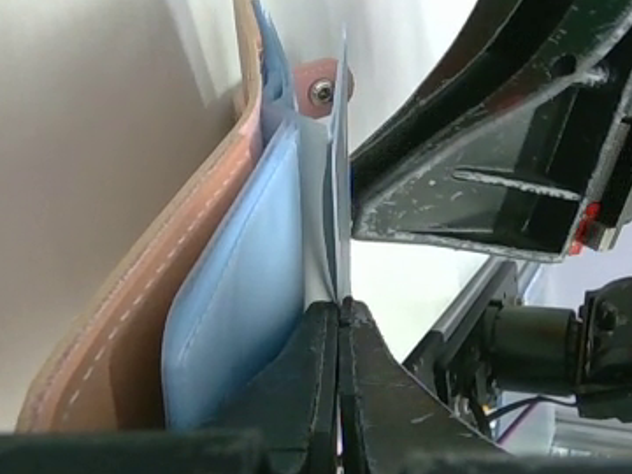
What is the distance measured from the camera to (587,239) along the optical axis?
234 millimetres

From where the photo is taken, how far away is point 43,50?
0.16m

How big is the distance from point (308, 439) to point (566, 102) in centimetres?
17.8

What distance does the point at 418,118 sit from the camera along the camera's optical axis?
0.22 m

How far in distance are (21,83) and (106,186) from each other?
3.4cm

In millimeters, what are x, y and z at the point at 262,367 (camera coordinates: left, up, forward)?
(8, -20, 107)

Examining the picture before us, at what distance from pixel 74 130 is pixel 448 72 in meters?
0.12

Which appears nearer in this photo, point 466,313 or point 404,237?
point 404,237

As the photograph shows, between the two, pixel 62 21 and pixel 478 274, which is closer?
pixel 62 21

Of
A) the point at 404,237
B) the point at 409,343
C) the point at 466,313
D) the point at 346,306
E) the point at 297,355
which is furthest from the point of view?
the point at 466,313

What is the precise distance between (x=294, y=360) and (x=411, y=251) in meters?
0.28

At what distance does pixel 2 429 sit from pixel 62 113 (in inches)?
2.88

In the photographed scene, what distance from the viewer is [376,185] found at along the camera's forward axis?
0.667 ft

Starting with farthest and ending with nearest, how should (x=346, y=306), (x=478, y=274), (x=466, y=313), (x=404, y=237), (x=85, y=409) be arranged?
(x=478, y=274), (x=466, y=313), (x=404, y=237), (x=346, y=306), (x=85, y=409)

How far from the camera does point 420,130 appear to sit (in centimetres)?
21.7

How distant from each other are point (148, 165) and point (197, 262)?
0.11m

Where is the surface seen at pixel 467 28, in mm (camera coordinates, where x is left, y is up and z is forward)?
(-52, 71, 231)

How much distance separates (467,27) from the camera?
23.1cm

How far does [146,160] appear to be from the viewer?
0.19m

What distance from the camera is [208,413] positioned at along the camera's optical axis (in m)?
0.09

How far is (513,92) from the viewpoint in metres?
0.21

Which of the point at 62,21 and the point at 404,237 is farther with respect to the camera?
the point at 404,237

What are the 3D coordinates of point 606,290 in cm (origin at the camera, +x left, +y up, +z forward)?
(-19.4, -3.5, 45.0)
